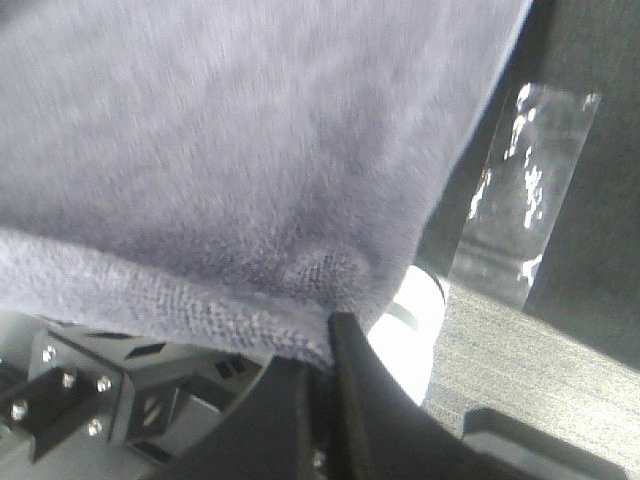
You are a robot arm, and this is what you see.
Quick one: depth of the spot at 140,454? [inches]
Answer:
16.5 inches
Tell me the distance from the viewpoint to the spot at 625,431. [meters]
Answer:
1.141 meters
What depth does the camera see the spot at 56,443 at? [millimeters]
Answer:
327 millimeters
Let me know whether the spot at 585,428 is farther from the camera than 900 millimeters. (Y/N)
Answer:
Y
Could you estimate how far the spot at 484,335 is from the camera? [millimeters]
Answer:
1207 millimeters
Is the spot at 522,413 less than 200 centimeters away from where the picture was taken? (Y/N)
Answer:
Y
